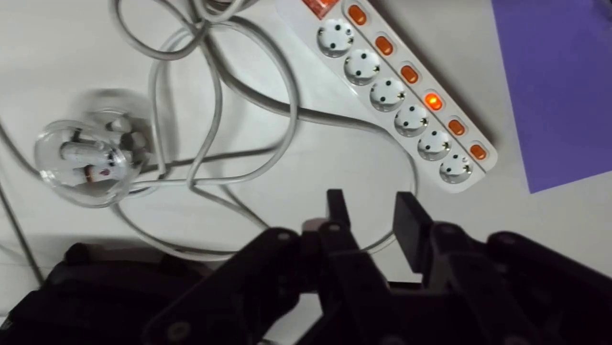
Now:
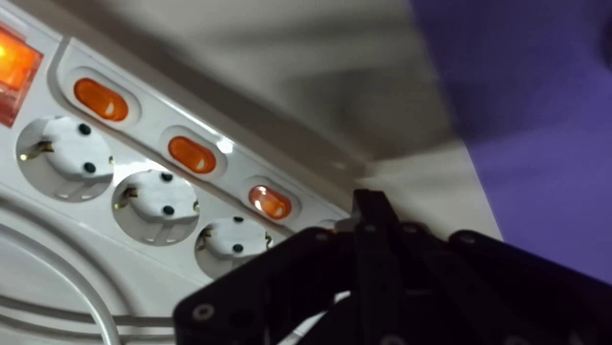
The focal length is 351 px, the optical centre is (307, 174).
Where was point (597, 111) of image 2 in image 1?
[573, 16]
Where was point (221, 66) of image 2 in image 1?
out of view
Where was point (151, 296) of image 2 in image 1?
[310, 96]
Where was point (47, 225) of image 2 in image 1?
[273, 45]
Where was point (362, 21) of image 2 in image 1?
out of view
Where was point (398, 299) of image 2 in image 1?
on the gripper
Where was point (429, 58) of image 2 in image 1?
out of view
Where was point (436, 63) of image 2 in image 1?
out of view
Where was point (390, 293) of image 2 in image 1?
on the gripper
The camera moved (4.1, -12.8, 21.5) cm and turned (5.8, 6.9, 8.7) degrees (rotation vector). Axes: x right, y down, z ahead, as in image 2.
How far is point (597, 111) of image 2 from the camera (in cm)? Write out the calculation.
Same point in image 1: (573, 16)
Lens distortion: small
Corrected for the turn = (573, 16) rotated by (-5.8, -6.9, -8.7) degrees = (482, 36)
Disparity in x = 482 - 597 = -115 px
Pixels from centre = 482 - 307 = 175 px
Depth = (focal length × move right - pixels from centre × move ahead) / disparity = (351 × 4.1 - 175 × 21.5) / (-115) = (1439.1 - 3762.5) / (-115) = -2323.4 / (-115) = 20.2 cm
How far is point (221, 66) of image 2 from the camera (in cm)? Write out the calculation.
Same point in image 1: out of view, so can't triangulate
Estimated depth ≈ 17.9 cm
